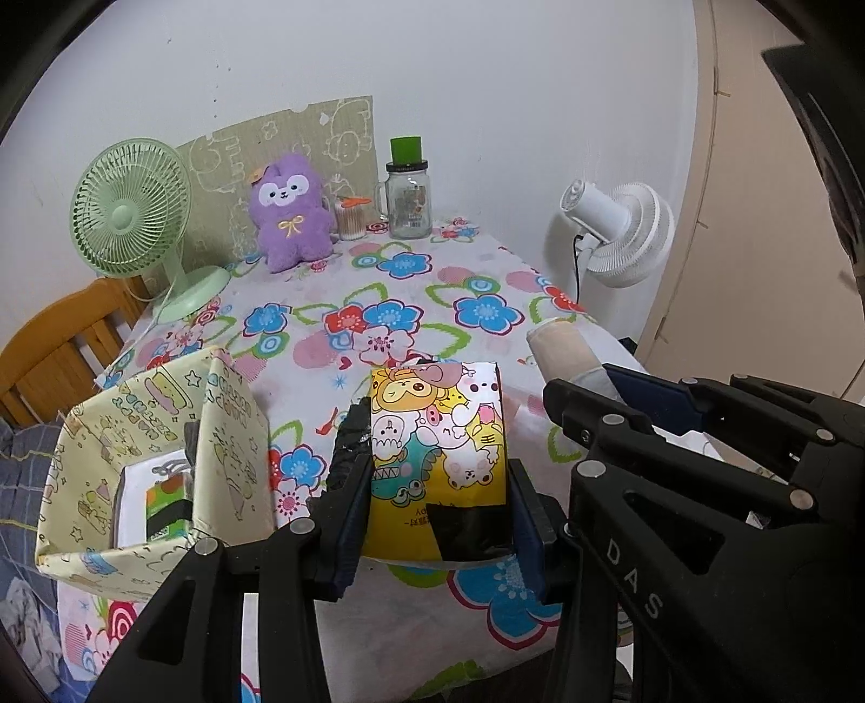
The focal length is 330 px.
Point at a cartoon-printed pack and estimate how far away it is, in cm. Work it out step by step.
Location: (438, 460)
Edges: (373, 462), (507, 463)
Apparent size = √((507 - 373)² + (463 - 462)²) = 134 px
Actual size ≈ 4.4 cm
Distance from the camera = focal length × actual size / apparent size = 330 × 4.4 / 134 = 10.8 cm
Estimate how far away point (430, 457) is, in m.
0.106
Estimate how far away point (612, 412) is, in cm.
9.9
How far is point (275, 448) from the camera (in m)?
0.263
